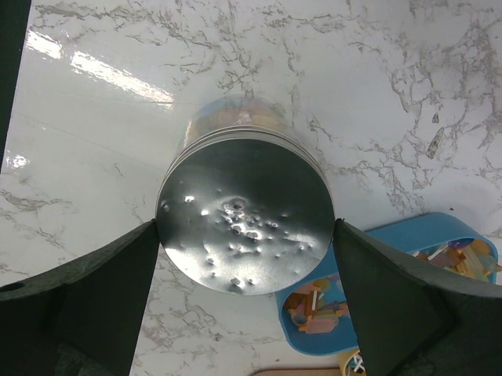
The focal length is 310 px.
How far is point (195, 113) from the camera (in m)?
0.222
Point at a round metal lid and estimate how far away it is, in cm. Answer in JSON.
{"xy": [245, 217], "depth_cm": 13.8}
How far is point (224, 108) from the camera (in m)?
0.221
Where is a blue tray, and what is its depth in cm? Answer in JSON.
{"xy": [420, 233], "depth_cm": 25.3}
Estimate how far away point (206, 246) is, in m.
0.144
